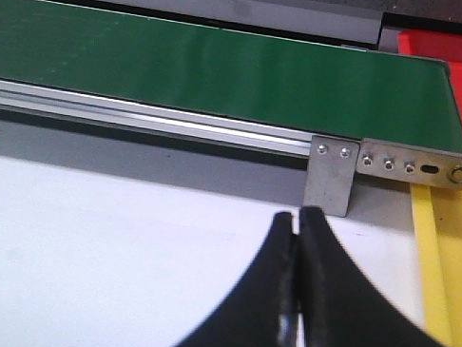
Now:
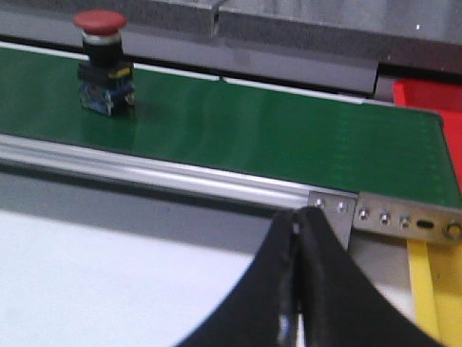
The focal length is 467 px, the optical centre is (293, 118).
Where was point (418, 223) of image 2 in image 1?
[423, 168]
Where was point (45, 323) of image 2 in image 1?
[47, 265]
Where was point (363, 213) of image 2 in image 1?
[367, 158]
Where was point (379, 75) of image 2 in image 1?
[384, 25]
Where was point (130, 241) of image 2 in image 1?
[131, 188]
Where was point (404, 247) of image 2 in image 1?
[407, 191]
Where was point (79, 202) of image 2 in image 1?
[78, 150]
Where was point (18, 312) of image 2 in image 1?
[19, 255]
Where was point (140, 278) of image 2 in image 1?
[142, 222]
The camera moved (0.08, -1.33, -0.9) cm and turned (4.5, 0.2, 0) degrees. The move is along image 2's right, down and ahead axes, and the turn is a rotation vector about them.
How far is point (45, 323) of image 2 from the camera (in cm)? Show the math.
In image 1: (47, 265)
Lens distortion: small
Corrected for the turn = (47, 265) rotated by (-4.5, -0.2, 0) degrees = (38, 307)
Shift in y = 307 - 323 = -16 px
Pixels from centre = 307 - 118 = 189 px
Depth = (focal length * move down - pixels from centre * move ahead) / shift = (467 * (-1.33) - 189 * (-0.9)) / (-16) = (-621.11 - (-170.1)) / (-16) = -451.01 / (-16) = 28.2 cm
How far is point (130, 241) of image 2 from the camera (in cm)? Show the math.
In image 1: (131, 188)
Lens distortion: small
Corrected for the turn = (131, 188) rotated by (-4.5, -0.2, 0) degrees = (127, 226)
Shift in y = 226 - 241 = -15 px
Pixels from centre = 226 - 118 = 108 px
Depth = (focal length * move down - pixels from centre * move ahead) / shift = (467 * (-1.33) - 108 * (-0.9)) / (-15) = (-621.11 - (-97.2)) / (-15) = -523.91 / (-15) = 34.9 cm
